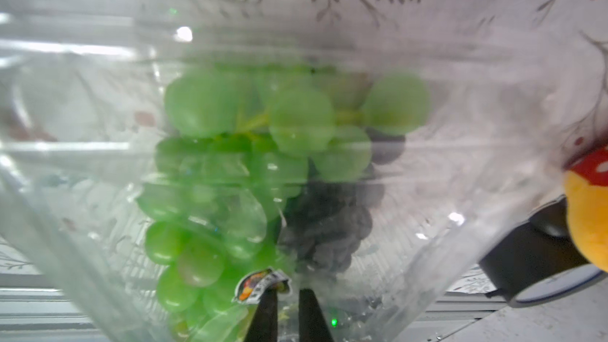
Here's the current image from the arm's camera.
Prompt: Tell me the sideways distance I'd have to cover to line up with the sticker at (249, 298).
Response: 17 millimeters left.

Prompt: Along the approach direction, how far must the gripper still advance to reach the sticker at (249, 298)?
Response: About 6 millimeters.

